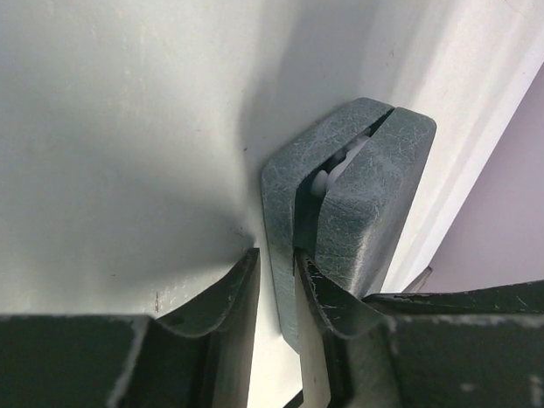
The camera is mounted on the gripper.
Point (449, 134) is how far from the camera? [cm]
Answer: 29 centimetres
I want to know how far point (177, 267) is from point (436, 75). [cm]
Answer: 18 centimetres
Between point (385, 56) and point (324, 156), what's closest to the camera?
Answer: point (324, 156)
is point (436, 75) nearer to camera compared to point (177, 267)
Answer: nope
